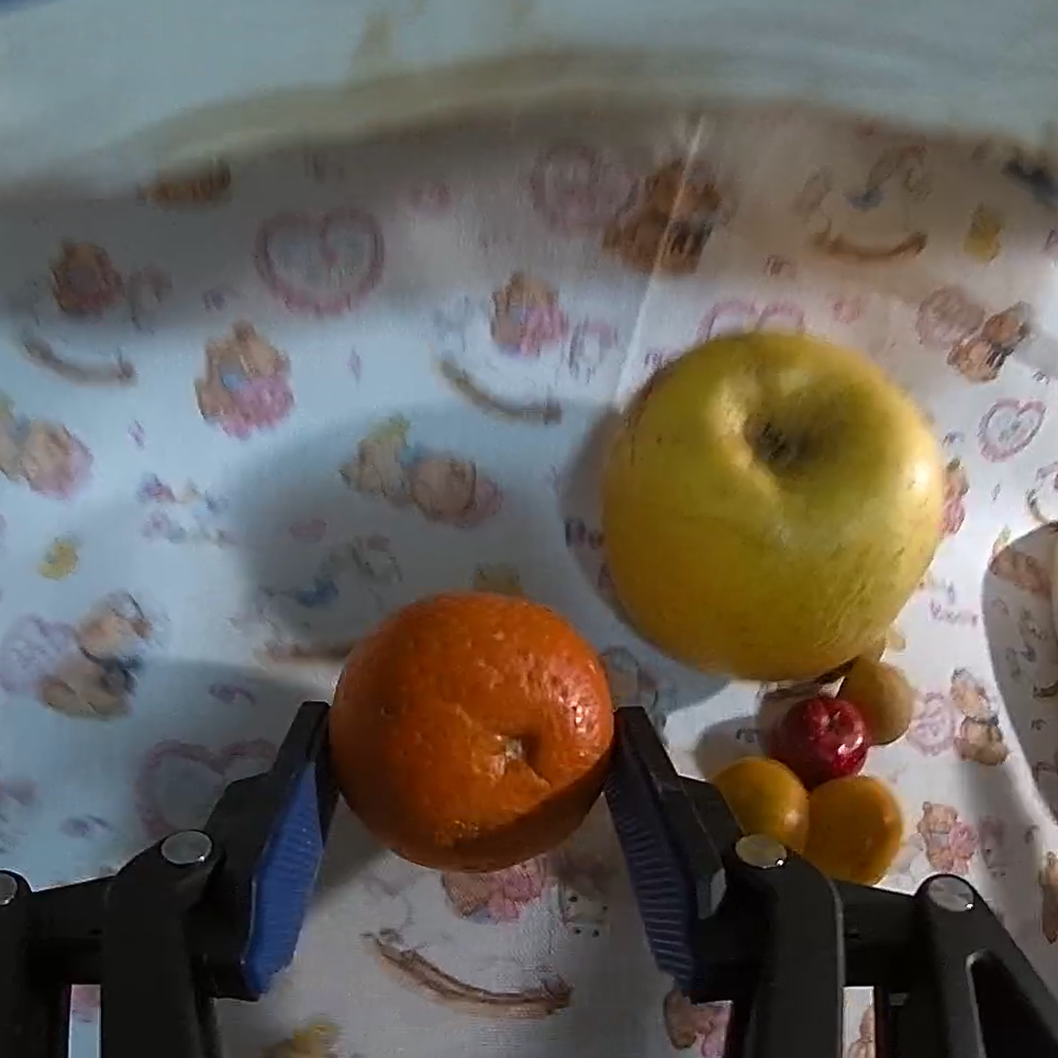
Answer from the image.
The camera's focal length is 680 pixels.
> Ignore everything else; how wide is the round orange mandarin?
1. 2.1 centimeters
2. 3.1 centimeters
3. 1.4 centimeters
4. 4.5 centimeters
4
